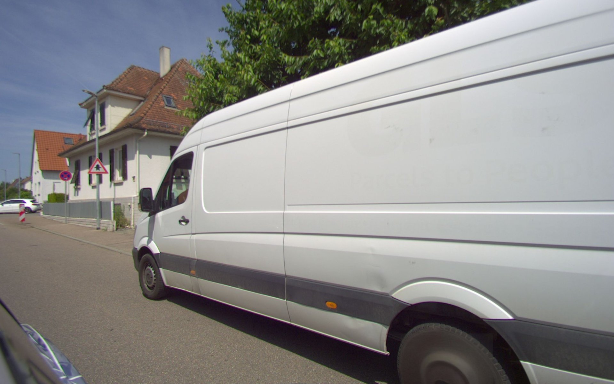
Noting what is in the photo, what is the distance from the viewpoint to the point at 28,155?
40.7m

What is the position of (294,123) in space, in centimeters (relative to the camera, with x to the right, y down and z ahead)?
(-8, -61, 294)

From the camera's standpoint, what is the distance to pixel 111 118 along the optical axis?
17.8 meters

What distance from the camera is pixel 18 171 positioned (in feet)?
116

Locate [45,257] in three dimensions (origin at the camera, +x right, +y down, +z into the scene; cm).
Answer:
(-671, 168, 834)

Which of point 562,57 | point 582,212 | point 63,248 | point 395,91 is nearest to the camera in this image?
point 582,212

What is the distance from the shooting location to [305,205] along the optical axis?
9.07ft

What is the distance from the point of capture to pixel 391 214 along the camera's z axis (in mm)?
2215

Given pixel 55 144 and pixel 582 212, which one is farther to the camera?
pixel 55 144

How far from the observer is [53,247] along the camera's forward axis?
33.4 feet

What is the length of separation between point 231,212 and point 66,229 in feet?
55.4

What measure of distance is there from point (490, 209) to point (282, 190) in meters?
1.69

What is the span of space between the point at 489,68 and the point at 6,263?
1021 centimetres

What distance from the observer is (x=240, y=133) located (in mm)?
3418

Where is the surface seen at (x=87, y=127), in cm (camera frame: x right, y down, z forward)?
(-1360, -390, 2017)

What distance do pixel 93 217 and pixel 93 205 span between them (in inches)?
23.3

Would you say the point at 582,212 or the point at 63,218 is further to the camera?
the point at 63,218

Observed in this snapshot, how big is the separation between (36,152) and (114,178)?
107 ft

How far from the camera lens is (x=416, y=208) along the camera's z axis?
212 cm

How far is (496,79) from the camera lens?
1880 mm

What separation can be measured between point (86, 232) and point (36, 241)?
243 cm

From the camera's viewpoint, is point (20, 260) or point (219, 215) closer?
point (219, 215)

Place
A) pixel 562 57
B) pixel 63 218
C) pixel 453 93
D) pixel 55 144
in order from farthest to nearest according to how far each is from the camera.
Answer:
pixel 55 144, pixel 63 218, pixel 453 93, pixel 562 57
